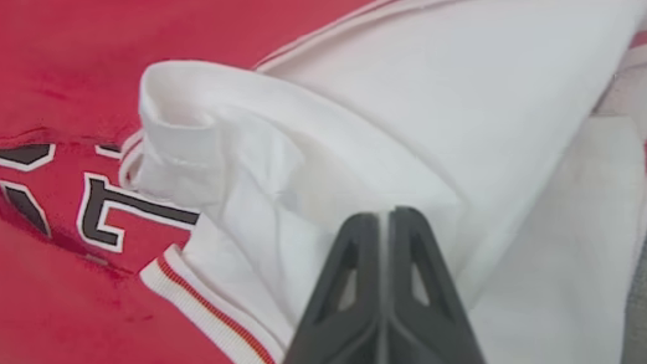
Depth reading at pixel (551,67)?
about 0.133 m
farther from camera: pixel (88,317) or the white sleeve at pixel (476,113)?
pixel (88,317)
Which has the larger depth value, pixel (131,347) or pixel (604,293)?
pixel (131,347)
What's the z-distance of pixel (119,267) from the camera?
about 0.213 m
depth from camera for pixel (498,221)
about 0.130 m
